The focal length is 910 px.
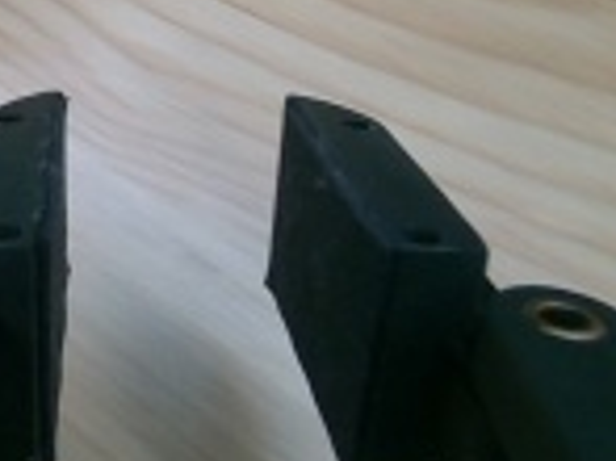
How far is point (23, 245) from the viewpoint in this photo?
0.071m

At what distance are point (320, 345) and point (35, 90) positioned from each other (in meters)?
0.076

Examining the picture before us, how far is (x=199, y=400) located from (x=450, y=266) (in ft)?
0.198

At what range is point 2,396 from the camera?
7.5cm

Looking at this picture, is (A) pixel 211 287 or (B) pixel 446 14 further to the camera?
(B) pixel 446 14

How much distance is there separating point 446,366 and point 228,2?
0.095 metres

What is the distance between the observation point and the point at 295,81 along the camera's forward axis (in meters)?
0.152

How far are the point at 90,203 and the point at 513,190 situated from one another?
0.213 feet

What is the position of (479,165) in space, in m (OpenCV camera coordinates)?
(0.026, -0.011, 0.151)

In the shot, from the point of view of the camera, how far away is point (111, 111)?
0.143 meters

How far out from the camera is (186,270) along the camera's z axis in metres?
0.134

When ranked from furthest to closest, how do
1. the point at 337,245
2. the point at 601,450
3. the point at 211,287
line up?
1. the point at 211,287
2. the point at 337,245
3. the point at 601,450

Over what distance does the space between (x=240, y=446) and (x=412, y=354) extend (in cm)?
5.3

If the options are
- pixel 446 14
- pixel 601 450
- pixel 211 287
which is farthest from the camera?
pixel 446 14

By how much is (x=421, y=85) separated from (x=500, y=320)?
0.087m

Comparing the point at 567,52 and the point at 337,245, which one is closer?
the point at 337,245

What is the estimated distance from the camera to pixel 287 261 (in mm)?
101

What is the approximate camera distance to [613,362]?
7.2cm

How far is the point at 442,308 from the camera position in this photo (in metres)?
0.078

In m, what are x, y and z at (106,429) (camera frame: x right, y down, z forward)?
(-0.027, 0.027, 0.122)

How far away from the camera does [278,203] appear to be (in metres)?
0.103

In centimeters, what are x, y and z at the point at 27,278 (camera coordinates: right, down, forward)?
(-2.3, 0.4, 7.1)

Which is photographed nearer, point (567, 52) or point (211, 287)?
point (211, 287)
